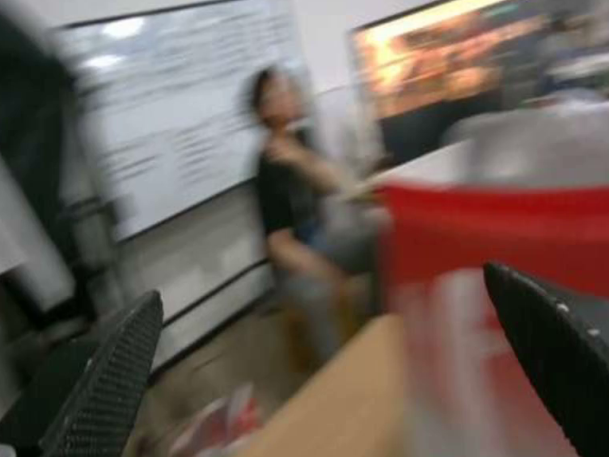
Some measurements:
At what distance from the camera does the spot at pixel x=547, y=391 appear? Approximately 96 millimetres.
At what distance from the camera does the spot at pixel x=269, y=176 appear? Approximately 1831 millimetres.
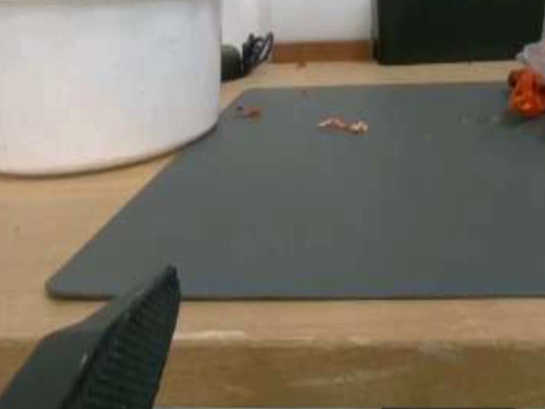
At what distance from the camera does the spot at pixel x=354, y=328 appear? Approximately 182 millimetres.
At what distance from the camera does the spot at pixel x=264, y=301 appear? Approximately 206 millimetres.
